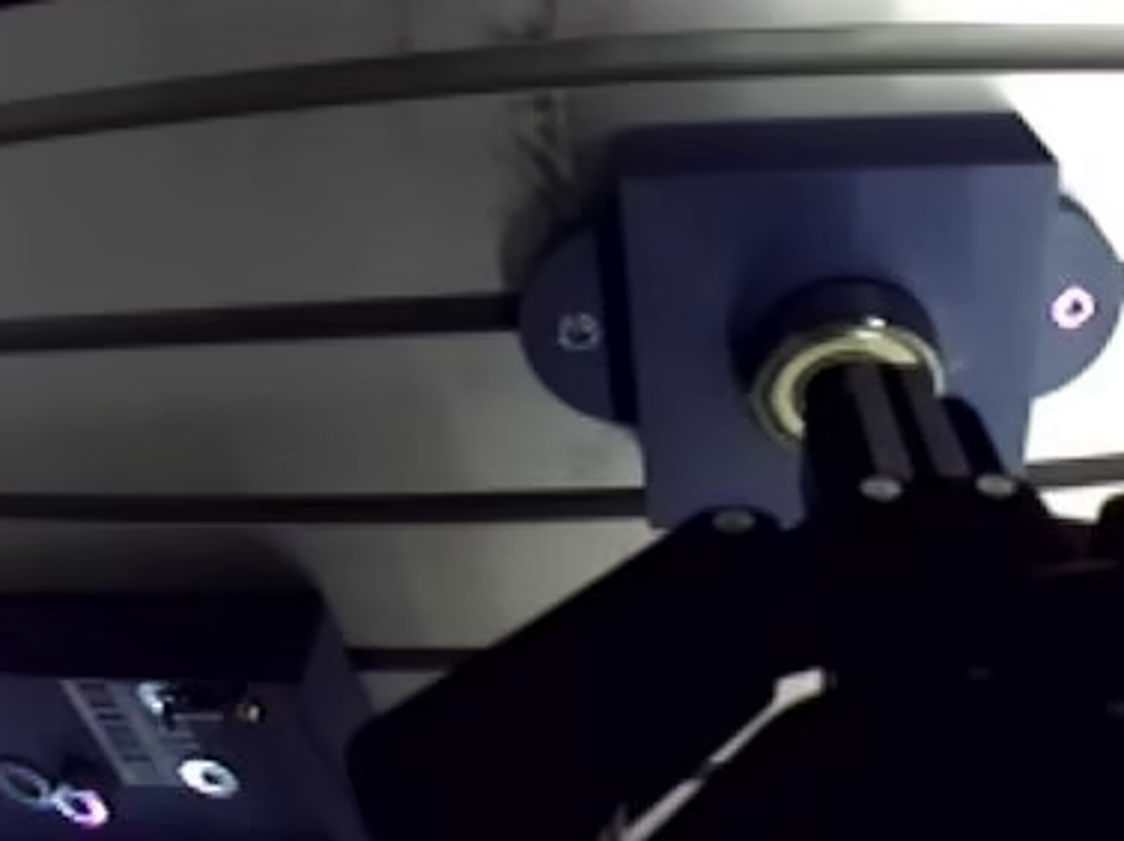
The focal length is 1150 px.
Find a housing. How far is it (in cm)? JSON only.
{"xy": [833, 249], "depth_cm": 19.3}
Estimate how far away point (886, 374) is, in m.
0.17
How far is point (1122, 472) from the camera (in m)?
0.25
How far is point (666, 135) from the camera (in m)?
0.20
